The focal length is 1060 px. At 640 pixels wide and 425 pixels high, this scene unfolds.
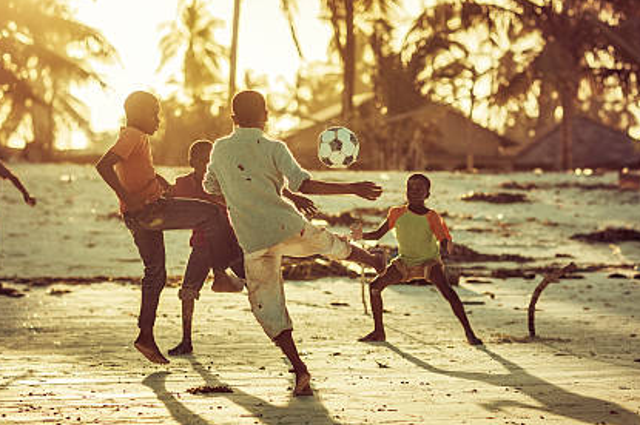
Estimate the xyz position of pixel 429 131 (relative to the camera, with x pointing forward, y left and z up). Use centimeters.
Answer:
(3857, -400, 296)

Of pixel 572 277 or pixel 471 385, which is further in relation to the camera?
pixel 572 277

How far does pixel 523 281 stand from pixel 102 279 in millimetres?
5147

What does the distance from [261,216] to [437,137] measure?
35.7 m

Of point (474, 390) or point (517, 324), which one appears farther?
point (517, 324)

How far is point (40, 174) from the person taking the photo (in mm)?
22880

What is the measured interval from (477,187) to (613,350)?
14.6m

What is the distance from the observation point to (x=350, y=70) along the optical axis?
27.1m

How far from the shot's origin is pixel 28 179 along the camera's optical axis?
73.3 feet

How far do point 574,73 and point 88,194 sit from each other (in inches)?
634

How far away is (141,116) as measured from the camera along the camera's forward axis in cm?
663

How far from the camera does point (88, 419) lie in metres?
5.15

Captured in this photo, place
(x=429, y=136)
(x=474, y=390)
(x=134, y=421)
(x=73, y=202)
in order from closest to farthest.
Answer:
(x=134, y=421), (x=474, y=390), (x=73, y=202), (x=429, y=136)

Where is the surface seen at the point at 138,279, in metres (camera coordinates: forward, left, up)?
(12.86, 2.22, -0.82)

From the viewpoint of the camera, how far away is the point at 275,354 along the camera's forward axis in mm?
7473

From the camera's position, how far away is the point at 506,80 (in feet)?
108

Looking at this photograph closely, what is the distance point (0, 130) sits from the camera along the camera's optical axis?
47549mm

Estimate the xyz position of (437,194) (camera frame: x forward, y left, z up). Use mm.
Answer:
(21412, -2372, 360)

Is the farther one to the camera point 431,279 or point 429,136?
point 429,136

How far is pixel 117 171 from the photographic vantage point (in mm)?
6544

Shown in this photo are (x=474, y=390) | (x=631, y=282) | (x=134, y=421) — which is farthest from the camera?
(x=631, y=282)

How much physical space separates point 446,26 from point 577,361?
80.0 ft

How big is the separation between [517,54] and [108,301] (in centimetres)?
2455
